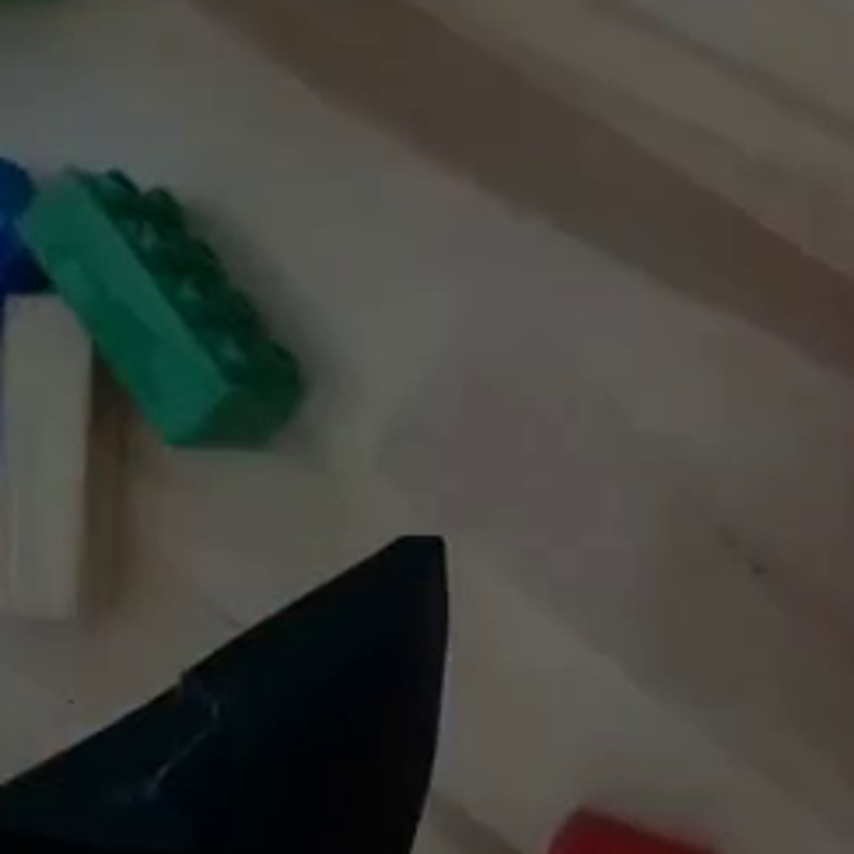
Measuring in pixels up from the bottom edge of the photo, is the tan wooden block at <40, 453> at a greater height than the green brick at <155, 306>? -> No
To slide the green brick at <155, 306> to the nearest side edge of the photo, which way should it move, left or right? -> Left
Would the horizontal pixel coordinate of the centre be smaller than that of the green brick at <155, 306>? -> No
